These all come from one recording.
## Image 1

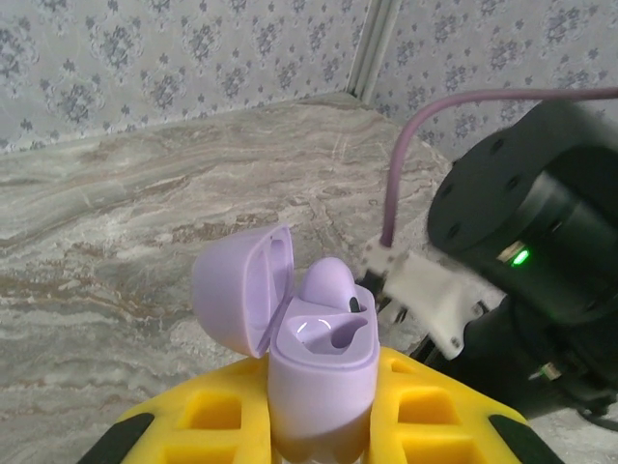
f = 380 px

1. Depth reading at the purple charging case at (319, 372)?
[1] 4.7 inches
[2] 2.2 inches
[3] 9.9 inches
2
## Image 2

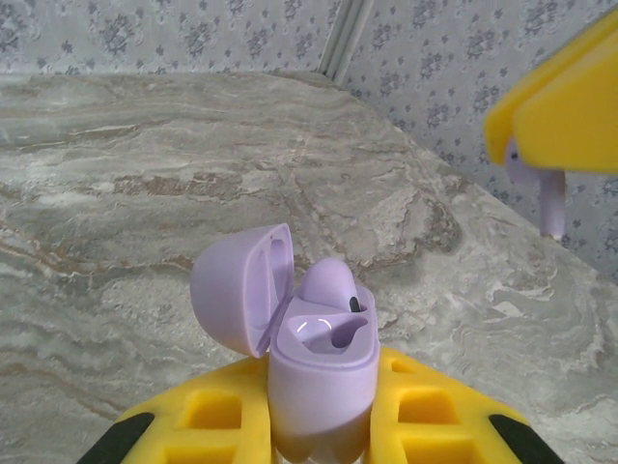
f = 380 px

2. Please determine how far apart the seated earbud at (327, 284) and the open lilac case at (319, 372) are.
0.8 inches
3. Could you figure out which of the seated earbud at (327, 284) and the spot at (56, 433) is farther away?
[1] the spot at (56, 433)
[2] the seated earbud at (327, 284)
1
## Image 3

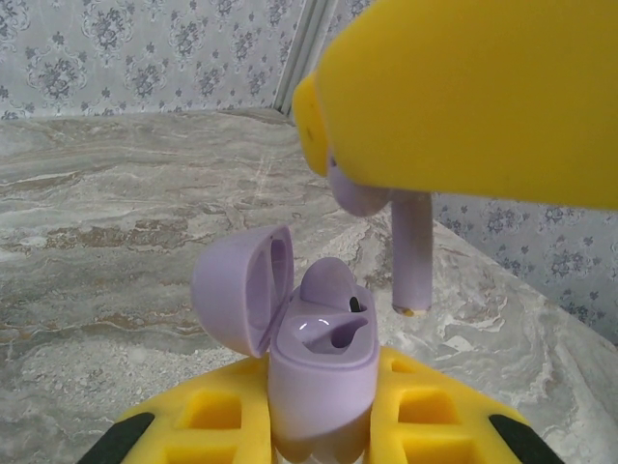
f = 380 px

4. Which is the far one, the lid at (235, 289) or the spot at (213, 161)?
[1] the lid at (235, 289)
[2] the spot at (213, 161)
2
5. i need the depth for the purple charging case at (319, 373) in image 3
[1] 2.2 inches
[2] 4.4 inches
1
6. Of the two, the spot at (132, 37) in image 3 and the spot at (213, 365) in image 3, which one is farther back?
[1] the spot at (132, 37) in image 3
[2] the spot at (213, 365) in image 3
1
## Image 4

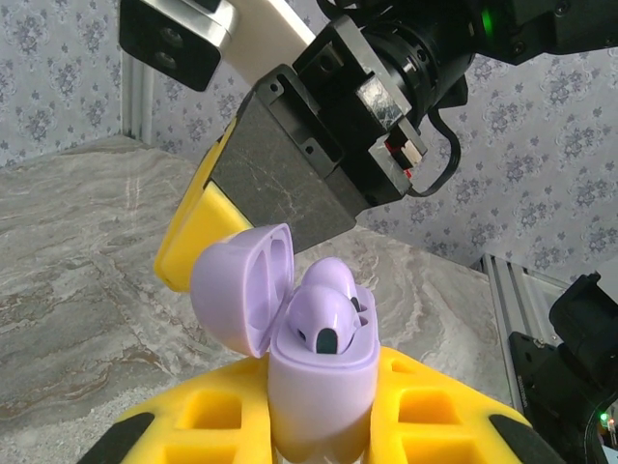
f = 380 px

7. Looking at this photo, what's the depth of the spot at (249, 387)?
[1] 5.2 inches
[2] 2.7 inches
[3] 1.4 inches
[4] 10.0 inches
2
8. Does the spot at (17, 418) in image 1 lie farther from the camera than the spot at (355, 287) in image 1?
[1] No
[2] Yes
2
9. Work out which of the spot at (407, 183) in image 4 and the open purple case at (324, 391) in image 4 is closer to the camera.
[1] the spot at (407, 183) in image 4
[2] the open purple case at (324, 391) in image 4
2
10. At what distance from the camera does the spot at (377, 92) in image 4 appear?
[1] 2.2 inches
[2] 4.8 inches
2
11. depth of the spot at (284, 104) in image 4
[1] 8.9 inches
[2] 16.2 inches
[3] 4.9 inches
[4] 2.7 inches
3
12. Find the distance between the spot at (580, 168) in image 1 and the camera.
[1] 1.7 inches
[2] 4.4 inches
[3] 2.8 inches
2
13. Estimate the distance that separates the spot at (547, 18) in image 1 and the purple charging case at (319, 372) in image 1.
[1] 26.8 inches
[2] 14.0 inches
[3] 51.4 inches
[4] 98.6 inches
1
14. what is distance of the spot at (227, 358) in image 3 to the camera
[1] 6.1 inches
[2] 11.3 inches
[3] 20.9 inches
2
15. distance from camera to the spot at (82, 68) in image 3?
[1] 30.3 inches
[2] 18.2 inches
2
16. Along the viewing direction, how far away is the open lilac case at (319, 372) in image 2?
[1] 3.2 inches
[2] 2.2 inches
2
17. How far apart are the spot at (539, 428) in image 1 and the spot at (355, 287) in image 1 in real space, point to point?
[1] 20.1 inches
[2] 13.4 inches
2
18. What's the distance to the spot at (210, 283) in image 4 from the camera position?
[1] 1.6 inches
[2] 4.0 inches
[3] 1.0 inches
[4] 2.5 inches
4
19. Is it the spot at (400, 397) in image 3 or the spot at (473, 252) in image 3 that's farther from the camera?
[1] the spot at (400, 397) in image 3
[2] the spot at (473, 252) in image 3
2
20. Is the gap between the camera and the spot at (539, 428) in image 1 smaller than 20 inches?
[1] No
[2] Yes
2
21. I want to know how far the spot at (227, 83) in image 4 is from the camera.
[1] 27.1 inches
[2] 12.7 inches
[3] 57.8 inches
1
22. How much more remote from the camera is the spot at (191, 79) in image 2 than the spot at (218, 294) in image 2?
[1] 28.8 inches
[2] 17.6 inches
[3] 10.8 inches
2
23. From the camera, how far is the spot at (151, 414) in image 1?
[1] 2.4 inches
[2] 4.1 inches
1
